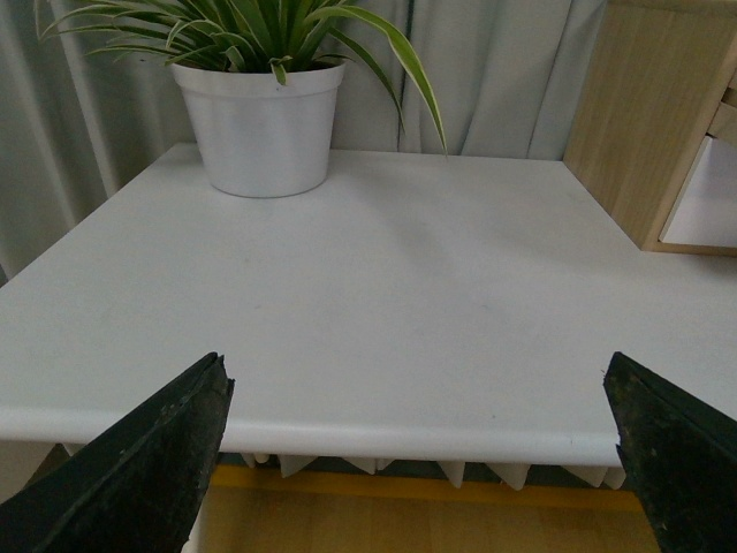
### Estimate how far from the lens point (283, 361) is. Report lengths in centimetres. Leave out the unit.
31.0

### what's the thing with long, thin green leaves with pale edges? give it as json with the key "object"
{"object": "potted plant"}

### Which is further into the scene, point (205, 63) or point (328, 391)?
point (205, 63)

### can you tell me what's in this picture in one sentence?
a white table with a potted green plant and a light wooden cabinet-like piece on it, in front of pale curtains, with two dark gripper fingers at the bottom corners.

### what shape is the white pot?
round, tapering toward the bottom

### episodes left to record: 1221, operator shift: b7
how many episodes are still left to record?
there are 1221 episodes left to record.

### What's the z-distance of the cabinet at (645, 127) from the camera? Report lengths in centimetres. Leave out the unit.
45.9

